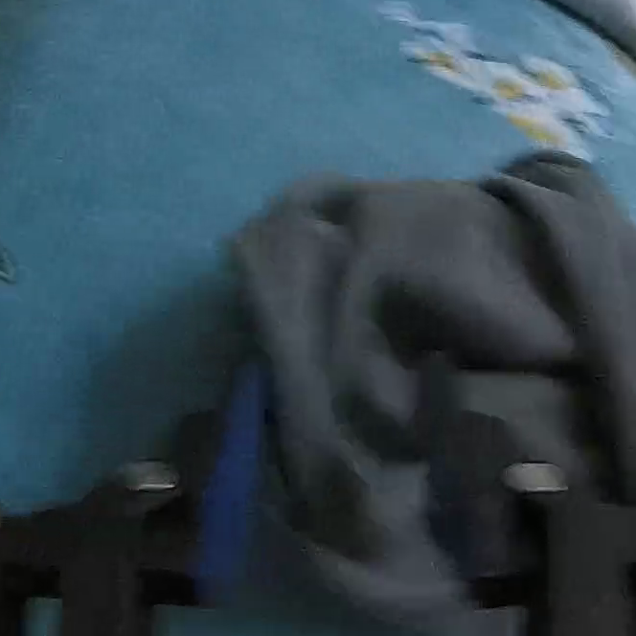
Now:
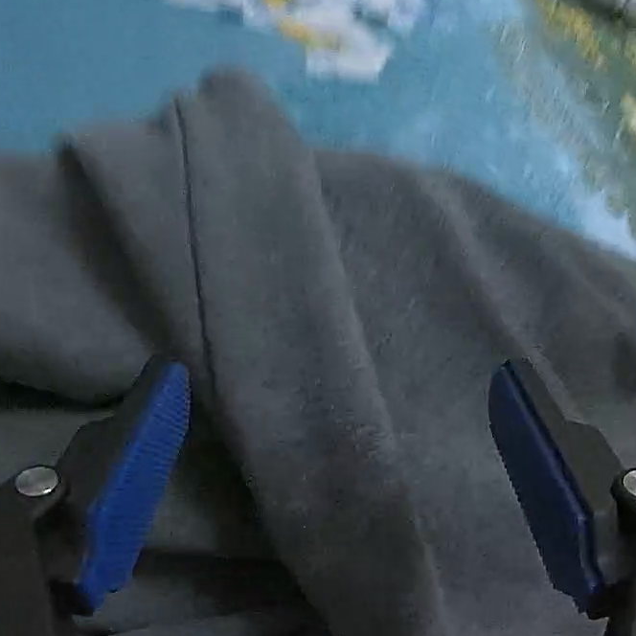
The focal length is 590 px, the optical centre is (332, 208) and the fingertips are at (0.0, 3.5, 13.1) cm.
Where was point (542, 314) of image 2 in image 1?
out of view
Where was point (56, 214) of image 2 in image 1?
[509, 240]
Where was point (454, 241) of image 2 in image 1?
out of view
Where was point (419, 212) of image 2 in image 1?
out of view
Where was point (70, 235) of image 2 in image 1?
[519, 256]
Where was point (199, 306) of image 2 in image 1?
[608, 316]
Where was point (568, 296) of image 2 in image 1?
out of view
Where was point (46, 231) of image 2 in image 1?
[505, 251]
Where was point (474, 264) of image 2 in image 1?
out of view
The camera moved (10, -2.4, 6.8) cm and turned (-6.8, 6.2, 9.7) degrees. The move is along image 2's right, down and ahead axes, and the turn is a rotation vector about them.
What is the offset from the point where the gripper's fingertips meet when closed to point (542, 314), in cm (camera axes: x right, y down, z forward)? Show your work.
In image 1: out of view, so can't triangulate
Depth by eye ≈ 18.5 cm
Right of the camera ≈ 7.0 cm
Down from the camera ≈ 3.5 cm
Offset = (right, down, depth) − fingertips = (7.0, 3.5, 18.5) − (0.0, 3.5, 13.1) = (7.0, 0.0, 5.4) cm
If I closed now, would that point be between the fingertips? no
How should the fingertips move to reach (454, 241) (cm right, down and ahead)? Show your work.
In image 1: out of view, so can't triangulate
Depth by eye ≈ 17.6 cm
Right of the camera = (x − centre x) × depth / focal length = (454 − 332) × 17.6 / 590 = 3.6 cm
Down from the camera = (y − centre y) × depth / focal length = (241 − 208) × 17.6 / 590 = 1.0 cm
Offset = (right, down, depth) − fingertips = (3.6, 1.0, 17.6) − (0.0, 3.5, 13.1) = (3.6, -2.5, 4.5) cm
If I closed now, would that point be between the fingertips? no
